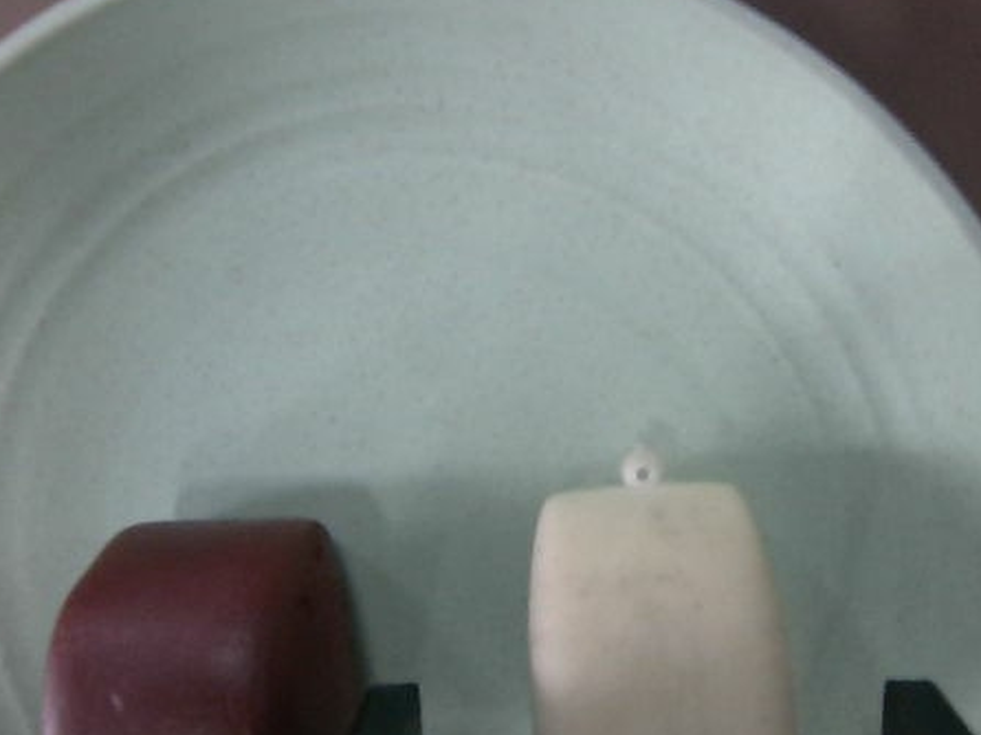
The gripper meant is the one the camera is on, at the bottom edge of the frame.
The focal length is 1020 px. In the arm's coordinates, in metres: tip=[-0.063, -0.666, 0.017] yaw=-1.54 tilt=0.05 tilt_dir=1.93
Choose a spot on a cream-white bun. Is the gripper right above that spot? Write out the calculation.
Cream-white bun: pixel (663, 689)
Spot straight below the gripper: (647, 727)
Offset right in the image ~ 0.002 m
Offset up in the image ~ 0.018 m
Image right, in the arm's axes = (cos(yaw), sin(yaw)) = (cos(-1.54), sin(-1.54)) = (0.031, -1.000)
Image up, in the arm's axes = (-sin(yaw), cos(yaw)) = (1.000, 0.031)
Move = offset right * image right + offset up * image up = 0.002 * (0.031, -1.000) + 0.018 * (1.000, 0.031) = (0.018, -0.001) m
Goal = tip + move = (-0.063, -0.666) + (0.018, -0.001) = (-0.045, -0.667) m
Length of the move = sqrt(0.018**2 + (-0.001)**2) = 0.018 m
Lined up (within 0.02 m)? 0.018 < 0.02, so yes
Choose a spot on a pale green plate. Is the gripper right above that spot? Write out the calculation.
Pale green plate: pixel (408, 229)
Spot straight below the gripper: (647, 727)
Offset right in the image ~ -0.038 m
Offset up in the image ~ 0.078 m
Image right, in the arm's axes = (cos(yaw), sin(yaw)) = (cos(-1.54), sin(-1.54)) = (0.031, -1.000)
Image up, in the arm's axes = (-sin(yaw), cos(yaw)) = (1.000, 0.031)
Move = offset right * image right + offset up * image up = -0.038 * (0.031, -1.000) + 0.078 * (1.000, 0.031) = (0.077, 0.040) m
Goal = tip + move = (-0.063, -0.666) + (0.077, 0.040) = (0.014, -0.626) m
Length of the move = sqrt(0.077**2 + 0.040**2) = 0.087 m
Lined up (within 0.02 m)? 0.087 >= 0.02, so no
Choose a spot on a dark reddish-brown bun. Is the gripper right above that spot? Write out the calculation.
Dark reddish-brown bun: pixel (203, 678)
Spot straight below the gripper: (647, 727)
Offset right in the image ~ -0.060 m
Offset up in the image ~ 0.018 m
Image right, in the arm's axes = (cos(yaw), sin(yaw)) = (cos(-1.54), sin(-1.54)) = (0.031, -1.000)
Image up, in the arm's axes = (-sin(yaw), cos(yaw)) = (1.000, 0.031)
Move = offset right * image right + offset up * image up = -0.060 * (0.031, -1.000) + 0.018 * (1.000, 0.031) = (0.016, 0.061) m
Goal = tip + move = (-0.063, -0.666) + (0.016, 0.061) = (-0.047, -0.605) m
Length of the move = sqrt(0.016**2 + 0.061**2) = 0.063 m
Lined up (within 0.02 m)? 0.063 >= 0.02, so no
